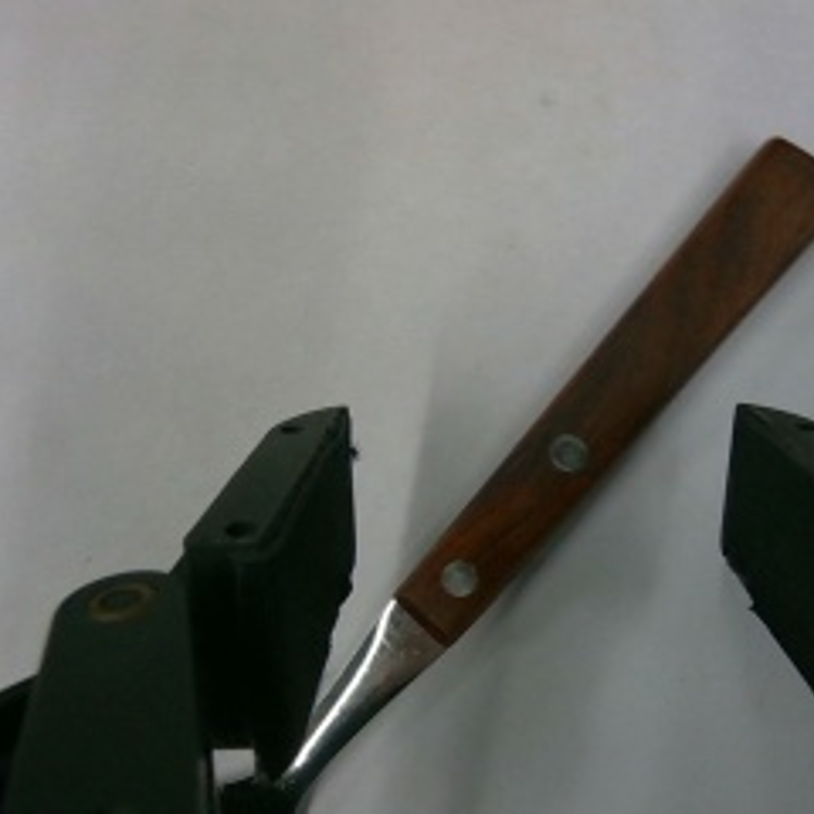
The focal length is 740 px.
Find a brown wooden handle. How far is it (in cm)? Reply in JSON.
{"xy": [781, 198], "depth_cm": 11.7}
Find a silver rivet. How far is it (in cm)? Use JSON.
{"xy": [456, 578], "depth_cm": 12.0}
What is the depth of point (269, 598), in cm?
6.7
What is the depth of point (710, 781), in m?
0.125
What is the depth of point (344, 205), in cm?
13.1
